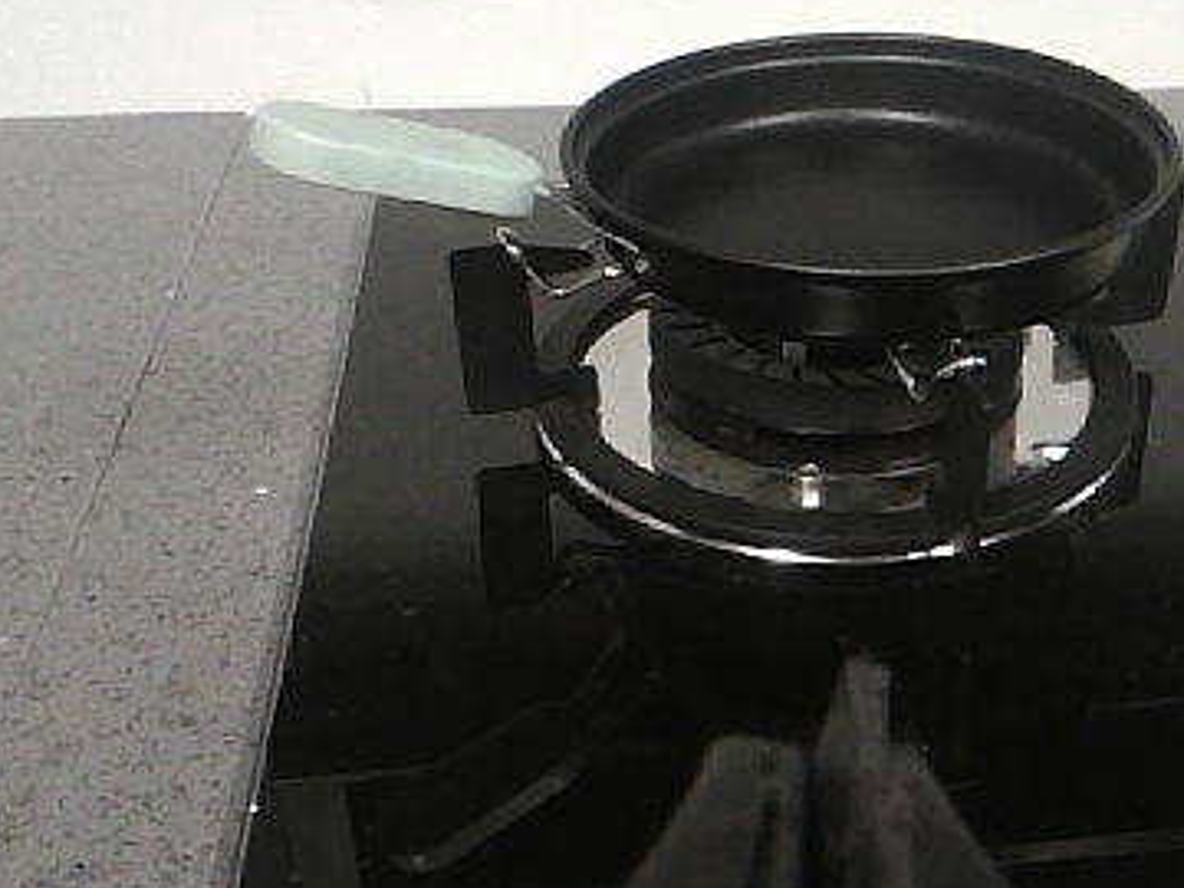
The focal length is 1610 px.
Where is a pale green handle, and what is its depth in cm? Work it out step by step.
Location: (373, 152)
Endpoints: (250, 132), (542, 183)
Apparent size = sqrt((542 - 250)**2 + (183 - 132)**2) = 296 px
Actual size ~ 5.7 cm
Distance = focal length * actual size / apparent size = 1610 * 5.7 / 296 = 31.0 cm
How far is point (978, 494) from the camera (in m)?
0.420
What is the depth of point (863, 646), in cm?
38.9
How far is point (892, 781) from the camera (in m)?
0.107
